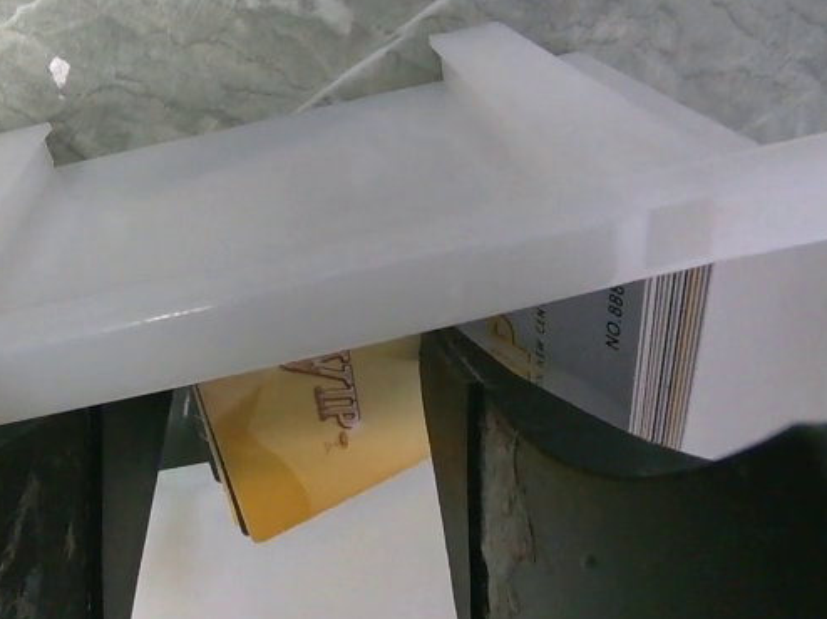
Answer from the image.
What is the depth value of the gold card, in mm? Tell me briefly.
It's 151 millimetres away.
